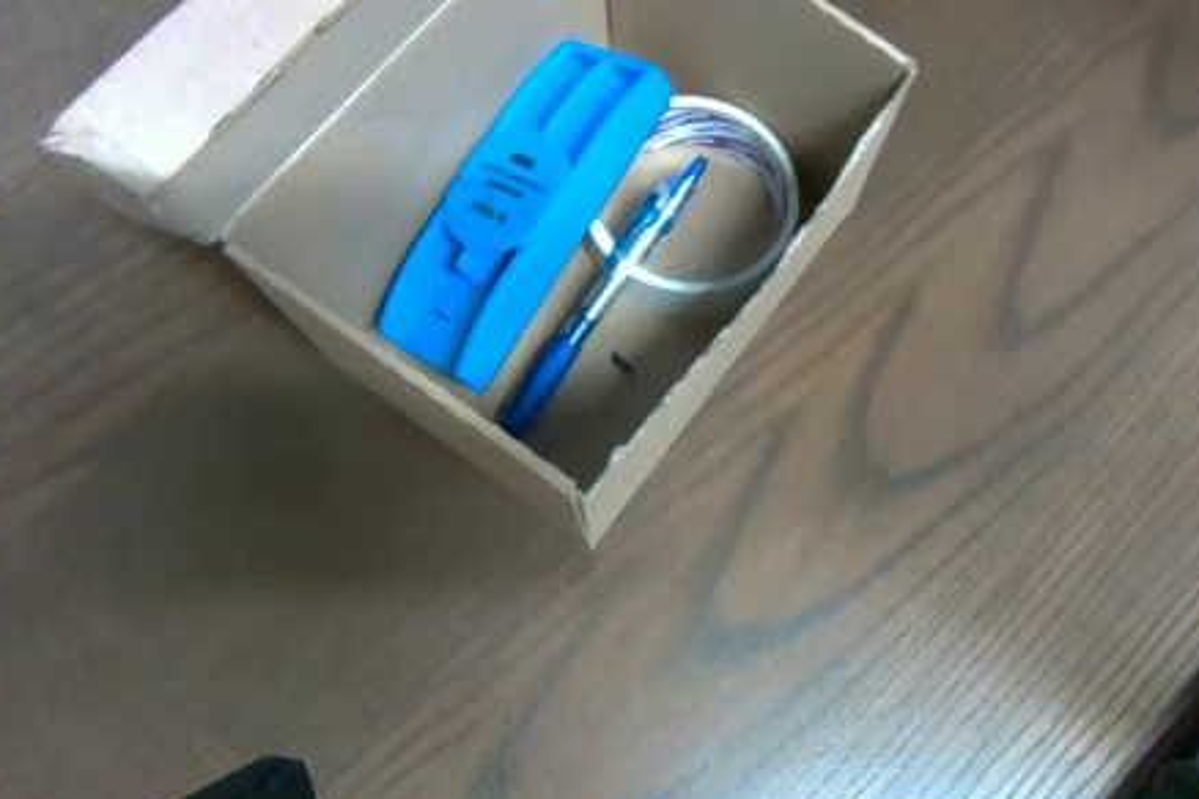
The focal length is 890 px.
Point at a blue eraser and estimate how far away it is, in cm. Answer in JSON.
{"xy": [533, 188], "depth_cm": 33.6}
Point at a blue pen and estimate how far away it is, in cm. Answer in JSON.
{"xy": [668, 201], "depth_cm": 36.5}
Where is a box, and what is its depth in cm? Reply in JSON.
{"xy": [278, 133], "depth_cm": 28.2}
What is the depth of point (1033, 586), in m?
0.368
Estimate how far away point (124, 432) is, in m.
0.353
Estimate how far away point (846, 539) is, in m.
0.367
